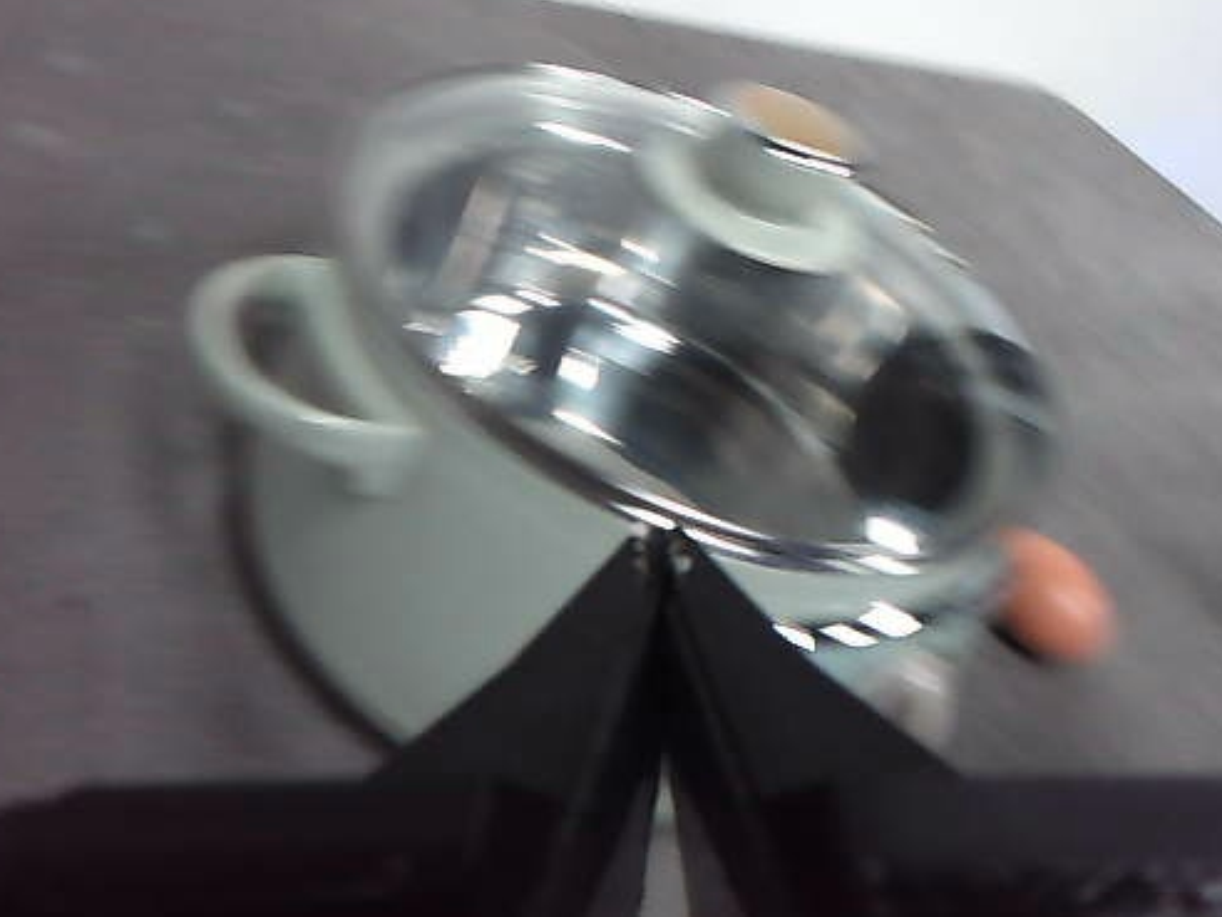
- physical length of the lid: 23.4 cm
